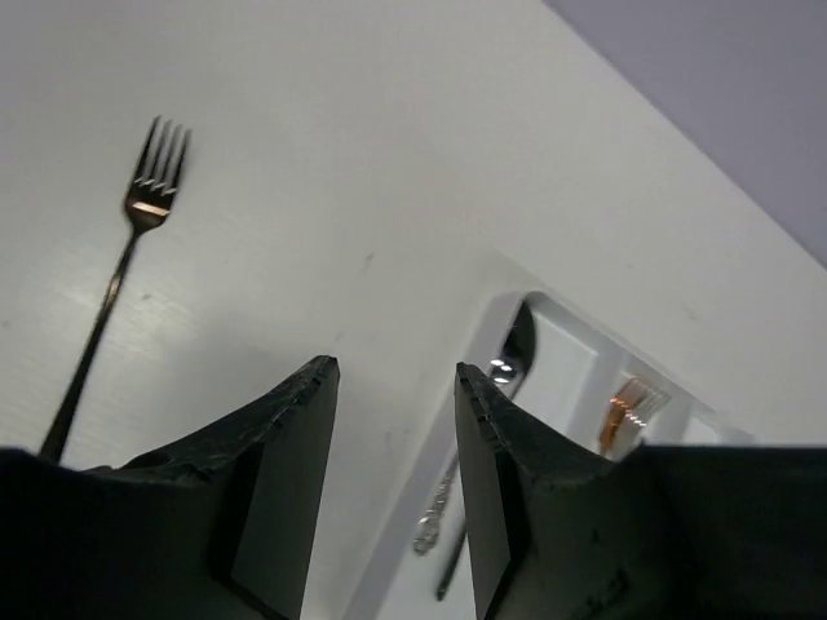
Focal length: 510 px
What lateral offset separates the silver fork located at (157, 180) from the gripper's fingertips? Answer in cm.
14.1 cm to the left

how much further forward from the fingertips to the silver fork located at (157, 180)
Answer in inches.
6.2 in

